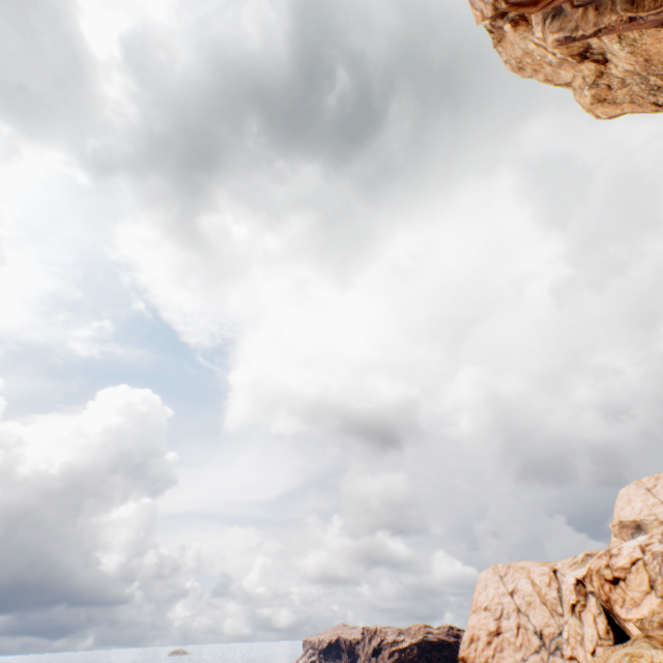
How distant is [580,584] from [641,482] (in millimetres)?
30699

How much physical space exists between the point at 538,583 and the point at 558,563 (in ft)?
21.0

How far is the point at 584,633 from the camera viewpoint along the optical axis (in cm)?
5316

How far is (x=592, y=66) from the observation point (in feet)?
50.8

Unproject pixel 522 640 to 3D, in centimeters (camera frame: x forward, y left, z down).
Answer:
(6981, -4025, 6512)

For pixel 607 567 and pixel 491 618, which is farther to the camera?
pixel 491 618

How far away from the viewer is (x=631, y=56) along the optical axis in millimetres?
13148

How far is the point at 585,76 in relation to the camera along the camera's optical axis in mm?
16312

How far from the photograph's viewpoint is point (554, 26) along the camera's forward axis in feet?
26.2

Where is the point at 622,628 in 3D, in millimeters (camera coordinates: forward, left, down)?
(49844, -43691, 44626)

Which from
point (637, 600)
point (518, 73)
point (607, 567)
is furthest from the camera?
point (607, 567)

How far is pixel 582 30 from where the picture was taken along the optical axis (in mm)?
7312

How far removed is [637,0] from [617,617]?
74.2m

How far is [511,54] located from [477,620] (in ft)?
347

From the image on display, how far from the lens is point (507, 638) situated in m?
72.1

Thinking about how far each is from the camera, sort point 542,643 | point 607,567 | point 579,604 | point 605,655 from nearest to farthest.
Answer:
point 605,655 < point 607,567 < point 579,604 < point 542,643

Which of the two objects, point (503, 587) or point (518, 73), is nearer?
point (518, 73)

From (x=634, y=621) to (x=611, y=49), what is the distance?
63.3 m

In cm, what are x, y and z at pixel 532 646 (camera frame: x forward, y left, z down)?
(6775, -4118, 6447)

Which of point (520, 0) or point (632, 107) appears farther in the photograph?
point (632, 107)

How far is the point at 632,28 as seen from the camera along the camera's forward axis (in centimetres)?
726

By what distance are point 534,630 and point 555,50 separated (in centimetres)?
9811

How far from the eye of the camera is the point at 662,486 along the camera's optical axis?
68.9m
